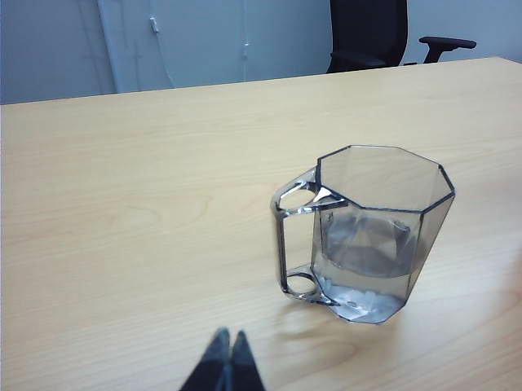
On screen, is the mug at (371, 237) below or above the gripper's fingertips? Above
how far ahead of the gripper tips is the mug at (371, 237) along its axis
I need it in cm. Roughly 11 centimetres
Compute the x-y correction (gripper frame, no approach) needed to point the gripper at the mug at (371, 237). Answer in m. Right by 0.07 metres and down by 0.04 metres
